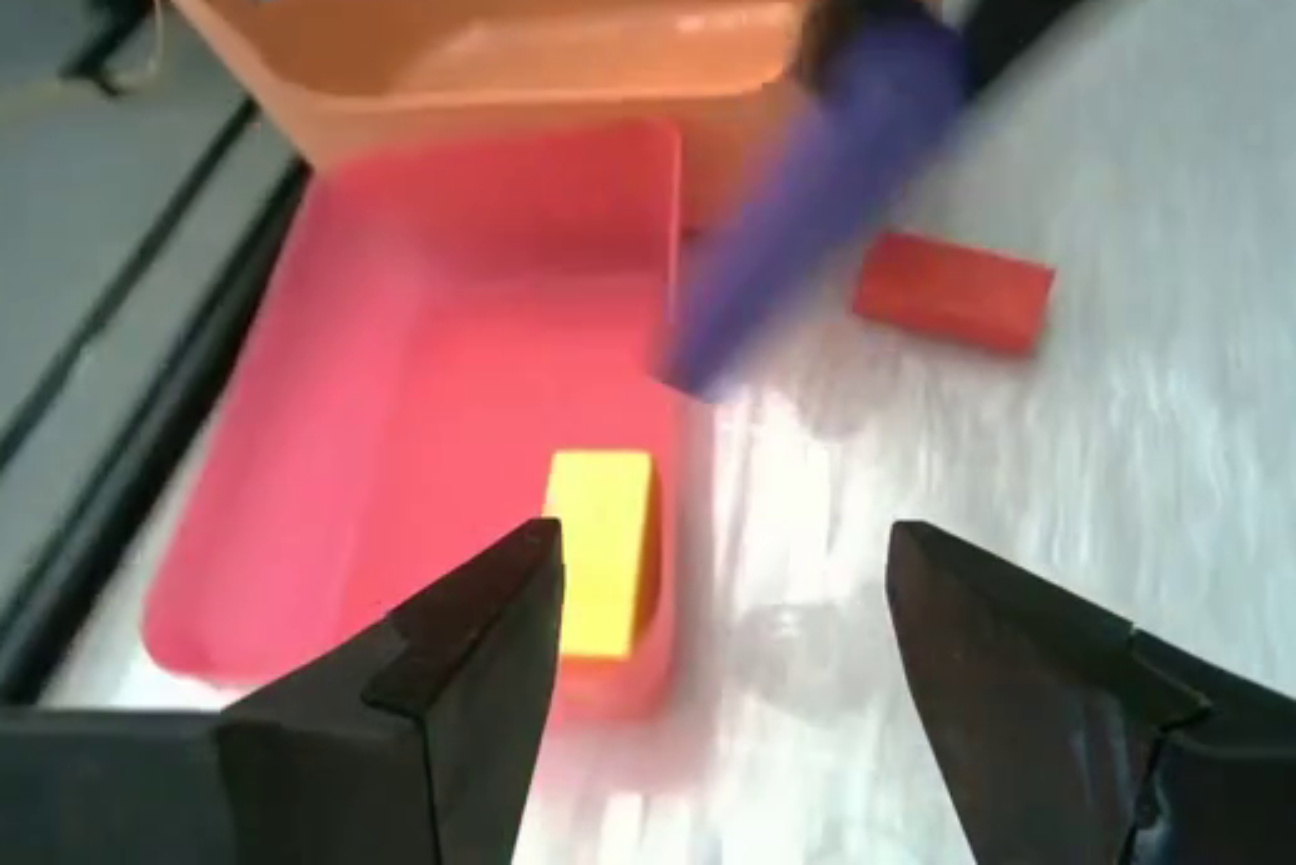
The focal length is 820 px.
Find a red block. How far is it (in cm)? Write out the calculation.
Pixel: (953, 289)
Edges: (859, 270), (1045, 315)
Apparent size = sqrt((1045 - 859)^2 + (315 - 270)^2) = 191 px
True size: about 6.0 cm
Depth = focal length * true size / apparent size = 820 * 6.0 / 191 = 25.8 cm
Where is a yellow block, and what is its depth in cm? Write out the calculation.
Pixel: (600, 547)
Edges: (600, 450), (600, 660)
Apparent size = 660 - 450 = 210 px
True size: about 5.1 cm
Depth = focal length * true size / apparent size = 820 * 5.1 / 210 = 19.9 cm
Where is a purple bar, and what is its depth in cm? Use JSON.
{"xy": [808, 201], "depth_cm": 11.5}
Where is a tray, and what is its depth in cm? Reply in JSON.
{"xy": [422, 414], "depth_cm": 29.3}
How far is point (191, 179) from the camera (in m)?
1.89
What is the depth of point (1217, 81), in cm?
32.5
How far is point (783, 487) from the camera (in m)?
0.26
